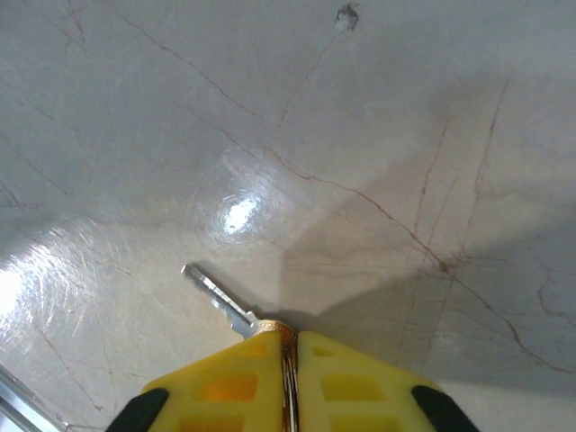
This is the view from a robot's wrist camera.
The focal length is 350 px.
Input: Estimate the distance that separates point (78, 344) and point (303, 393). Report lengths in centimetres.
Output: 9.7 cm
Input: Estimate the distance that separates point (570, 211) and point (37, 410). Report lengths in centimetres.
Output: 19.3 cm
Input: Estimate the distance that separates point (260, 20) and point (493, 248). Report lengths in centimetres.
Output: 6.6 cm
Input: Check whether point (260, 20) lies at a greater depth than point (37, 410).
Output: nope
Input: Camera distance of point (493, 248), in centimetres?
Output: 7.2 cm
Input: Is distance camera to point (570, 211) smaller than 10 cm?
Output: yep
